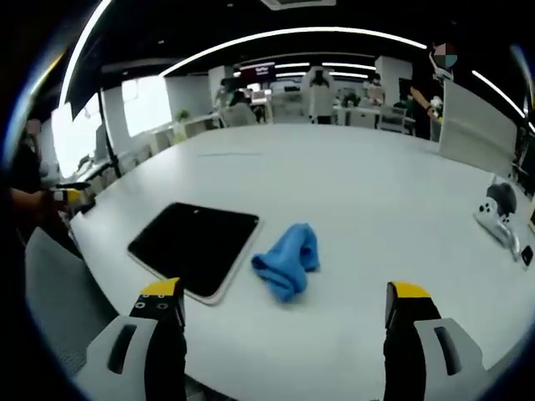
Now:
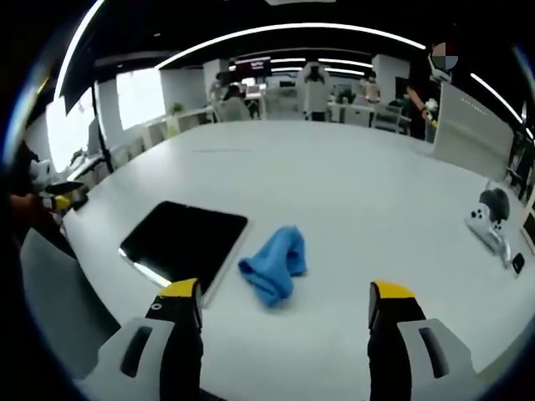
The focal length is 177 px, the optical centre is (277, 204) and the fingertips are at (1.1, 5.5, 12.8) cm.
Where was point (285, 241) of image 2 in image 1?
[298, 237]
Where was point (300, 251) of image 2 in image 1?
[313, 247]
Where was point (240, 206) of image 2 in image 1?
[251, 206]
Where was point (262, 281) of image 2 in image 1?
[277, 276]
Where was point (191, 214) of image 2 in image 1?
[202, 214]
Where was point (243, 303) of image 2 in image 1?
[256, 299]
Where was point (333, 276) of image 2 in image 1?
[346, 271]
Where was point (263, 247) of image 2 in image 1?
[277, 243]
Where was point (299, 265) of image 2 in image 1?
[312, 260]
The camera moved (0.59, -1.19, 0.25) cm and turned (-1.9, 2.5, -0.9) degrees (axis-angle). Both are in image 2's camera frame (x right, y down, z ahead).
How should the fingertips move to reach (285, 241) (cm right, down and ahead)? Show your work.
In image 1: (298, 237)
Lens distortion: too large to triangulate
Depth ≈ 21.9 cm
Right of the camera = (x - centre x) × depth / focal length = (285 - 277) × 21.9 / 177 = 1.0 cm
Down from the camera = (y - centre y) × depth / focal length = (241 - 204) × 21.9 / 177 = 4.6 cm
From the fingertips = (right, down, depth) - fingertips = (1.0, 4.6, 21.9) - (1.1, 5.5, 12.8) = (-0.1, -0.9, 9.1) cm
Between the fingers? no
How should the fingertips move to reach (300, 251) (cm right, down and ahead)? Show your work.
In image 1: (313, 247)
Lens distortion: too large to triangulate
Depth ≈ 22.0 cm
Right of the camera ≈ 3.0 cm
Down from the camera ≈ 6.0 cm
From the fingertips = (right, down, depth) - fingertips = (3.0, 6.0, 22.0) - (1.1, 5.5, 12.8) = (1.9, 0.5, 9.2) cm
Between the fingers? no
